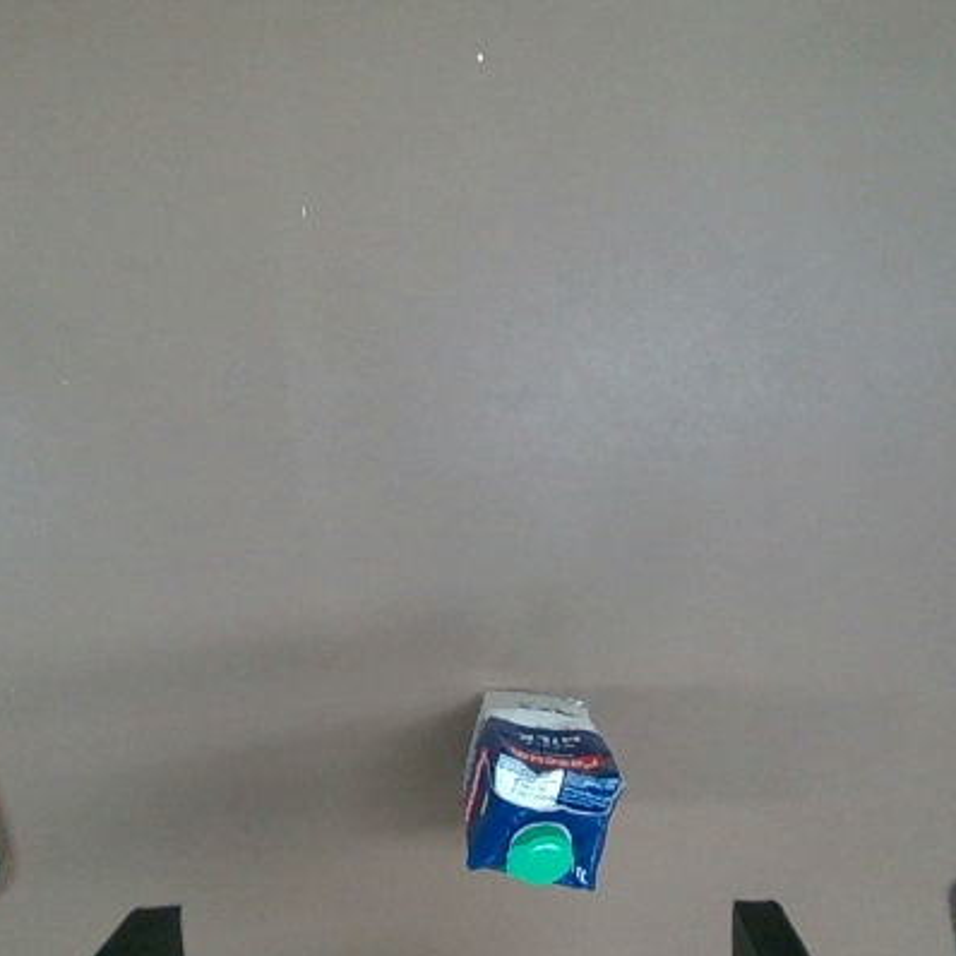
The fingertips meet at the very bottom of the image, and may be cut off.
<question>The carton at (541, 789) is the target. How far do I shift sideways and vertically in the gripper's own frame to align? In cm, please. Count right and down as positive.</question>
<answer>[2.5, 8.1]</answer>
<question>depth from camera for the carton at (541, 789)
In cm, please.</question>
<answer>47.1</answer>
